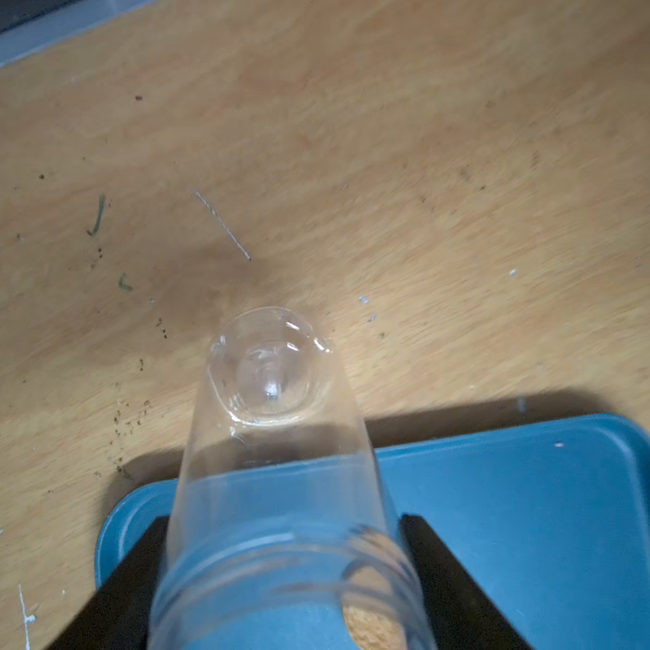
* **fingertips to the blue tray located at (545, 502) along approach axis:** 3.0 inches
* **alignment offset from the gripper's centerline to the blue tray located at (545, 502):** right by 5.7 inches and down by 3.3 inches
